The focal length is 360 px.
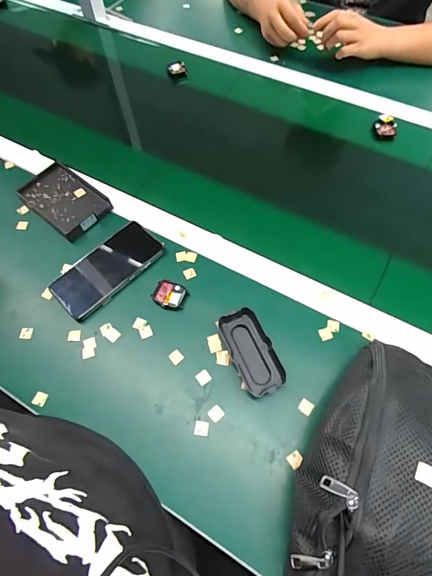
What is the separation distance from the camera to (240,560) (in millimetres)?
367

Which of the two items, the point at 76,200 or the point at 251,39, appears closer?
the point at 76,200

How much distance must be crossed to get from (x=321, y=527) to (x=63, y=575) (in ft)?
0.692

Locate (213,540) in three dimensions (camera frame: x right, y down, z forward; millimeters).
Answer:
(-3, 266, 376)

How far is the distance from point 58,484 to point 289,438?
24.6cm

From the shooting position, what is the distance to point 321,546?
0.313m

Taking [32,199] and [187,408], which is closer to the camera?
[187,408]

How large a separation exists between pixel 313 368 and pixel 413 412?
13.0 cm

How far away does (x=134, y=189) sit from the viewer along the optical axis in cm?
59.6

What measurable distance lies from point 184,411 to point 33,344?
22.7 centimetres

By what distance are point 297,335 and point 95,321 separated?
279 mm

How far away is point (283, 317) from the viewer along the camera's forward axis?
1.612ft

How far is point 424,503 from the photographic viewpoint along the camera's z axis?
304 millimetres

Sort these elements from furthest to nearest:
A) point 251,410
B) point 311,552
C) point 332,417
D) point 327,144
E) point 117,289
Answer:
1. point 327,144
2. point 117,289
3. point 251,410
4. point 332,417
5. point 311,552

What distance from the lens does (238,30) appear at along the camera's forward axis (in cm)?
84.1

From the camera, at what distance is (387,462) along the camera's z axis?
0.323 metres

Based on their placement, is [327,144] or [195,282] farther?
[327,144]

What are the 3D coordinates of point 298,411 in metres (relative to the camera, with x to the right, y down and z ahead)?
(0.100, 0.150, 0.432)

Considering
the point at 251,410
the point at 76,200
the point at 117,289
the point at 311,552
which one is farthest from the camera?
the point at 76,200

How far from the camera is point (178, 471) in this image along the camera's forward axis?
409 millimetres

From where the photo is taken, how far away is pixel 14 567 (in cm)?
20.8

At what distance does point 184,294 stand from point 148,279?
60mm

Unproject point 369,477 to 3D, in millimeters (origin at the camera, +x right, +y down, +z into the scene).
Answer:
(137, 169, 318)
